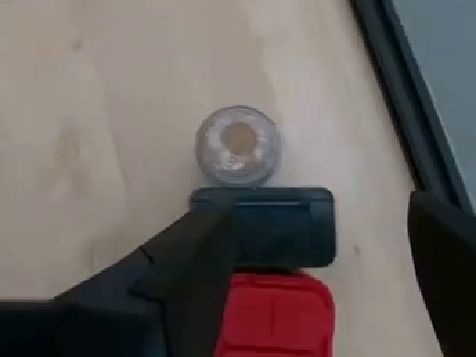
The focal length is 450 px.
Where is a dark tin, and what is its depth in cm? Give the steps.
Pixel: (267, 226)
Edges: (262, 187), (262, 266)
Size in pixels = 266 - 187 = 79 px
True size: about 3.1 cm
Distance from the camera = focal length * true size / size in pixels = 450 * 3.1 / 79 = 17.7 cm
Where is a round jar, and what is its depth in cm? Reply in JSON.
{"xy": [238, 144], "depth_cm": 20.4}
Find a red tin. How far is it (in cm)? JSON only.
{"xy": [271, 310], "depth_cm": 16.8}
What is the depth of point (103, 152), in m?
0.257
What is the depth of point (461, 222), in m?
0.087
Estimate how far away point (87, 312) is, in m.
0.040
